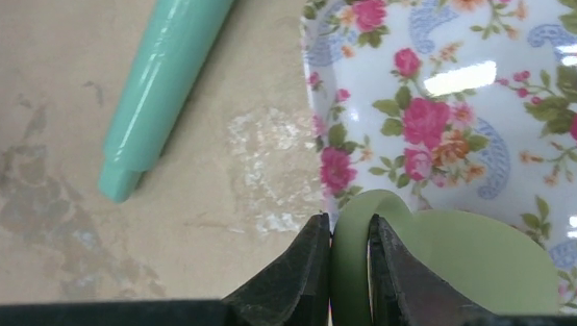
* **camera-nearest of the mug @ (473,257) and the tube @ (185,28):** mug
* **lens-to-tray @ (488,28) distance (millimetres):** 196
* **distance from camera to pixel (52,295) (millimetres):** 384
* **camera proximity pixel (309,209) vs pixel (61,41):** pixel (309,209)
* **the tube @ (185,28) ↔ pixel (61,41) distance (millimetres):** 131
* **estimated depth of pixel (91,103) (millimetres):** 322
